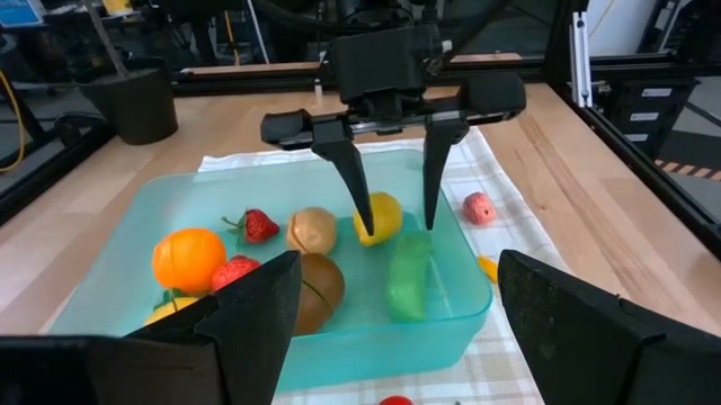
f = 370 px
[INFO] up-down alignment to the green elongated toy vegetable near (408, 273), tool frame: Down: 3.5 inches
[INFO] the orange round toy fruit near (187, 258) left/right of gripper: Left
[INFO] the shallow translucent teal plastic container near (148, 219) depth along approach from the jaw tips: 7.5 inches
[INFO] fingertips → the red toy strawberry near (258, 226): 9.8 inches
[INFO] the green elongated toy vegetable near (408, 273) lateral displacement relative to the gripper: Right: 0.9 inches
